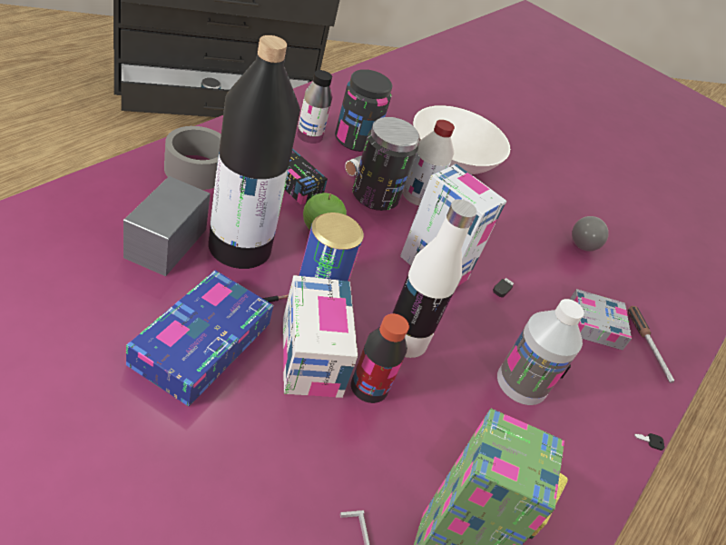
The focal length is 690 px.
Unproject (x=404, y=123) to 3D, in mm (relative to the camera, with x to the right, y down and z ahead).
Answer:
(63, -228, 1060)

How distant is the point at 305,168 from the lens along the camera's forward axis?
1075 millimetres

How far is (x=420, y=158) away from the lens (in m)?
1.089

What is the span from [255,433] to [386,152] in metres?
0.465

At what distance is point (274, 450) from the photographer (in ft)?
2.495

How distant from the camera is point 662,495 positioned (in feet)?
6.325

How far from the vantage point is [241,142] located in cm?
80.3

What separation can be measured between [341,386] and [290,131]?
1.002 feet

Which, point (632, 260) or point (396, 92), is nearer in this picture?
point (632, 260)

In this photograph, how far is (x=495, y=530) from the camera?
23.66 inches

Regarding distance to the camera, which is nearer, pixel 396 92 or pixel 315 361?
pixel 315 361

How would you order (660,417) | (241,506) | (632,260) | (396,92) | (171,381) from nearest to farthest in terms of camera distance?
(241,506) → (171,381) → (660,417) → (632,260) → (396,92)

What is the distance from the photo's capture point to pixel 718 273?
1.209 meters

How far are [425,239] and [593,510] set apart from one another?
1.356 ft

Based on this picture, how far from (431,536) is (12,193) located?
195.0 centimetres

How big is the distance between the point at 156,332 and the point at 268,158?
0.785ft

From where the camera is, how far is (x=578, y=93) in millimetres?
1589

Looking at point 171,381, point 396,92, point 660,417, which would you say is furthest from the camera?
point 396,92

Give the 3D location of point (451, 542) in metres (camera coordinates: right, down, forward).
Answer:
(0.081, 0.248, 0.636)

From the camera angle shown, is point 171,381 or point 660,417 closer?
point 171,381

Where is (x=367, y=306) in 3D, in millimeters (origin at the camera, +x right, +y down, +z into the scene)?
(6, 47, 949)

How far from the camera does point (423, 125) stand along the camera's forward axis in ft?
4.141

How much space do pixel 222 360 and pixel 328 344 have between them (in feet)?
0.410
